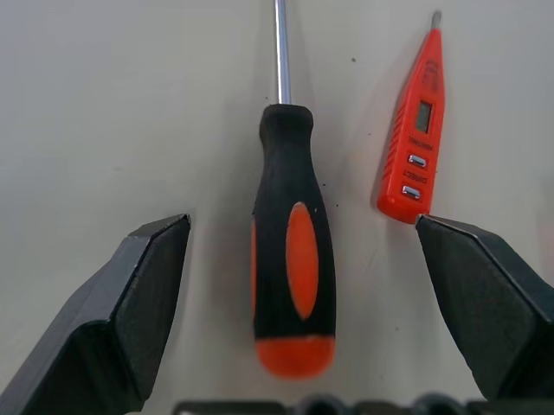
- I'm wondering whether the tester screwdriver located at [412, 146] is less wide than 1.3 inches.
- Yes.
- Guess how far the black-and-orange screwdriver located at [293, 268] is from the lens.
- 3.4 inches.
